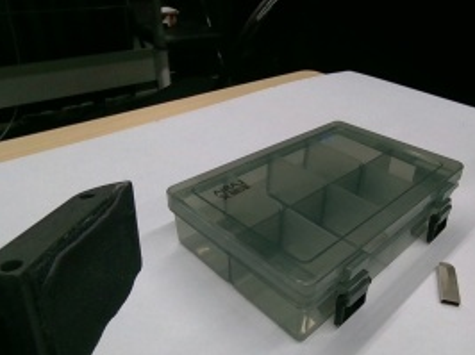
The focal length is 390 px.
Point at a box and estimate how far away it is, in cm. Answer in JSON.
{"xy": [266, 239], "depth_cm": 23.6}
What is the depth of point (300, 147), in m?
0.360
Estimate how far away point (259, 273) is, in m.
0.222
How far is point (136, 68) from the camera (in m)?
1.756
